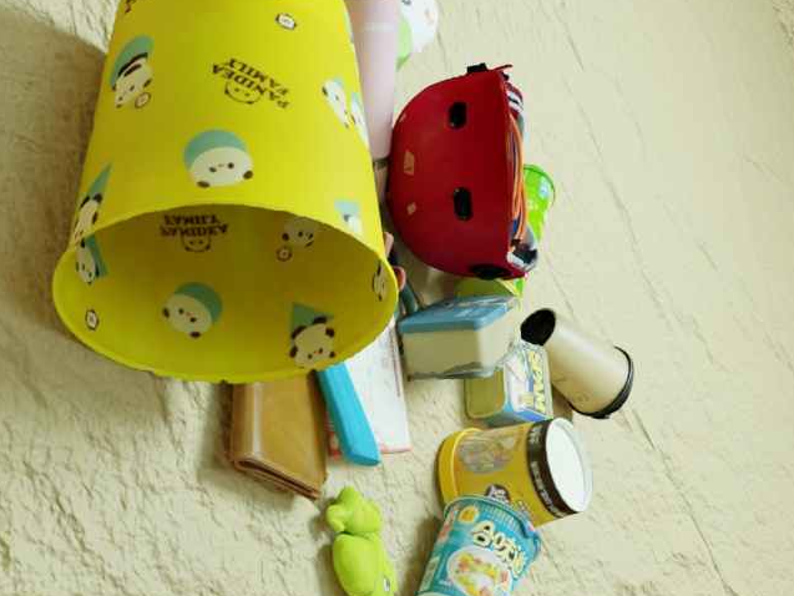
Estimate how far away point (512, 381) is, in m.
1.19
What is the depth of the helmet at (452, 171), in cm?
109.8
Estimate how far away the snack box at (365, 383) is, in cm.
102.0
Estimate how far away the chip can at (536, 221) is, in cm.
126.2
